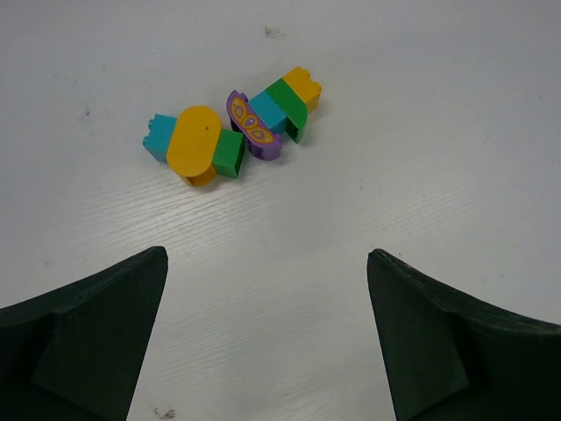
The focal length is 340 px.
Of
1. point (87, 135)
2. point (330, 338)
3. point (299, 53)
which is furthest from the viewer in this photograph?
point (299, 53)

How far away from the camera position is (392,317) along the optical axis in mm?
115

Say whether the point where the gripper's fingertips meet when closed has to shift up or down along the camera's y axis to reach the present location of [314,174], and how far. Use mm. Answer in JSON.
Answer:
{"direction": "up", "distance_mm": 54}

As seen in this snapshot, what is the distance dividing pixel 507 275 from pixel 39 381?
34.4 cm

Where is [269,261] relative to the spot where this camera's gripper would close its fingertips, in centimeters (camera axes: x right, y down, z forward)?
(-0.1, 2.3, 14.9)

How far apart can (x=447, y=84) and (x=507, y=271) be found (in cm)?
18.5

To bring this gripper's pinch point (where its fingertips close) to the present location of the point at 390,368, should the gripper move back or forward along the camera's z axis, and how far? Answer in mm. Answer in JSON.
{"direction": "back", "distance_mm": 32}

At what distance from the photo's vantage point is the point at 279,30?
0.339 meters

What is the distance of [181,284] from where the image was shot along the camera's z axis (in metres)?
0.293

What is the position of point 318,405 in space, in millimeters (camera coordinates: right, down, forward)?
(34, 155, 279)

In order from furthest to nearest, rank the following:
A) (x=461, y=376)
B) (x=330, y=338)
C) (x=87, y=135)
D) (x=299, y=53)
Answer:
(x=299, y=53), (x=87, y=135), (x=330, y=338), (x=461, y=376)

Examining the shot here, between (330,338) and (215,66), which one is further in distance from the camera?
(215,66)

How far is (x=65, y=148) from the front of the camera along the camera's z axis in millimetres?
312

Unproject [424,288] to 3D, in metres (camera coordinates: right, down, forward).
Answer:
(0.042, 0.021, 0.096)

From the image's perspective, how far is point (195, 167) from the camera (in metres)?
0.280

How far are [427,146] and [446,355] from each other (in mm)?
281

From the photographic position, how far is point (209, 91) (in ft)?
1.067

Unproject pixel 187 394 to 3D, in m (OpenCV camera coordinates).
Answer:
(-0.074, 0.146, 0.278)

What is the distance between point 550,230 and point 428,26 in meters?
0.229

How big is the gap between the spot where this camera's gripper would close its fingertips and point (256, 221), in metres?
0.156

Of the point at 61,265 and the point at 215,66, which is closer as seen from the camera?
the point at 61,265

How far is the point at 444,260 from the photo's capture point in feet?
0.992

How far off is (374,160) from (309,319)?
155mm

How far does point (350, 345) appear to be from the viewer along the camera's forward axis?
11.33 inches

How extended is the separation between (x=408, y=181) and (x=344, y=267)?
0.100 m

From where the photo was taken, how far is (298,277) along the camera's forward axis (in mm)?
297

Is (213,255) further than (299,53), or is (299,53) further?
(299,53)
